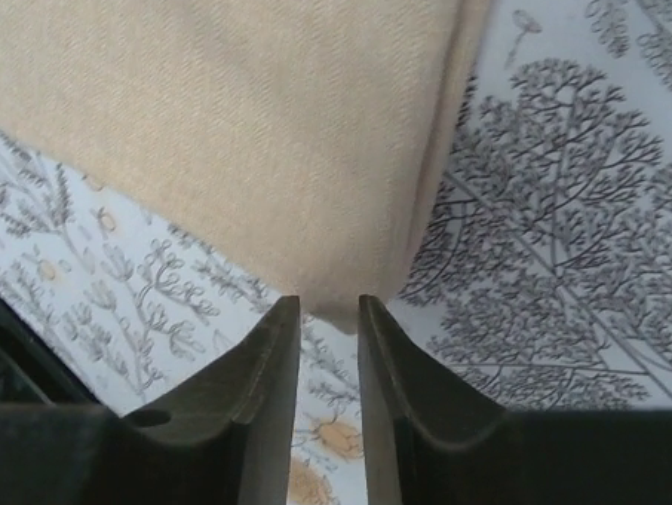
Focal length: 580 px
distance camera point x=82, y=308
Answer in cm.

25.0

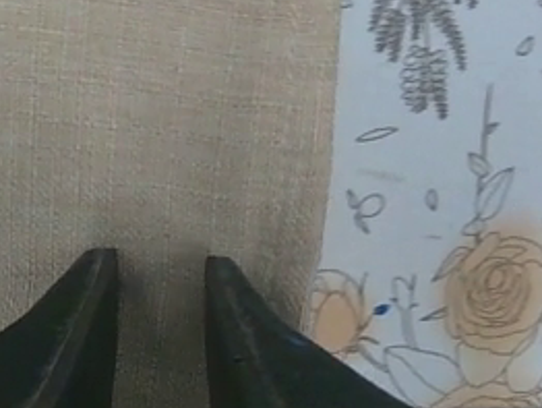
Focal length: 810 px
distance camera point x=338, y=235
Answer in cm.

16.6

